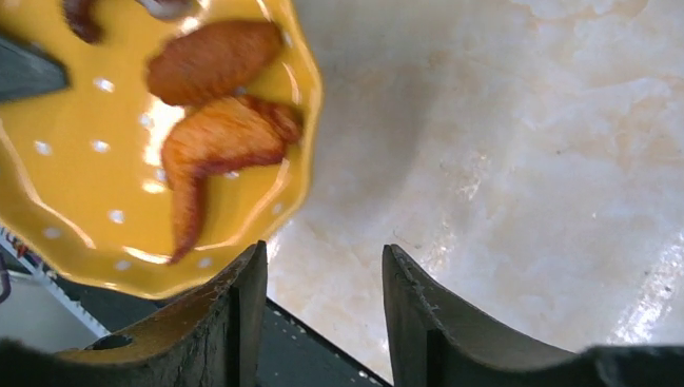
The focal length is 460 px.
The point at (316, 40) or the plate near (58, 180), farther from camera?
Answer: the point at (316, 40)
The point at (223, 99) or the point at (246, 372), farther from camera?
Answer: the point at (223, 99)
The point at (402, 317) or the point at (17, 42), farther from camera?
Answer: the point at (17, 42)
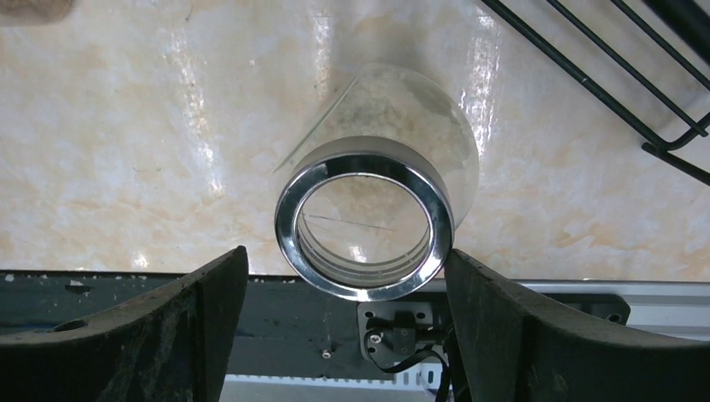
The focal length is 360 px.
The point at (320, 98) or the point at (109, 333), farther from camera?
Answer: the point at (320, 98)
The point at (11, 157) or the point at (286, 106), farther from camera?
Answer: the point at (11, 157)
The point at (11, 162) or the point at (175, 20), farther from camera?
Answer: the point at (11, 162)
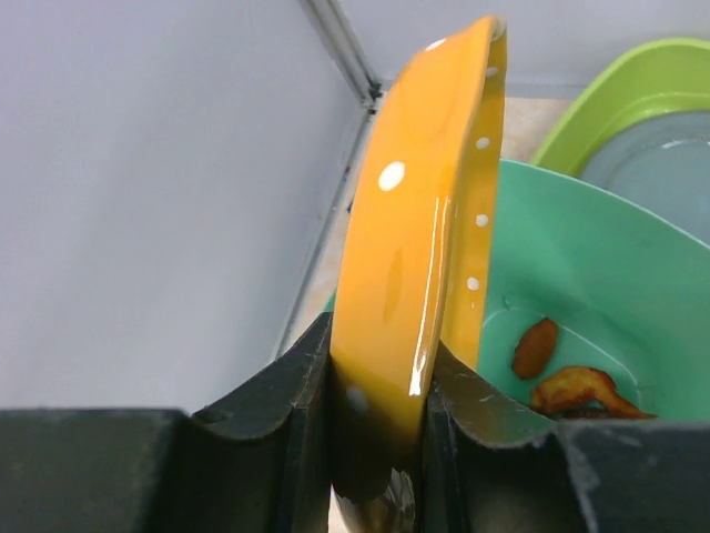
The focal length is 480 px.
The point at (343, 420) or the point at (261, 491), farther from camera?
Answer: the point at (343, 420)
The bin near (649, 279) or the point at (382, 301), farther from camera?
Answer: the bin near (649, 279)
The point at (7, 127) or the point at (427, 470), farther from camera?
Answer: the point at (7, 127)
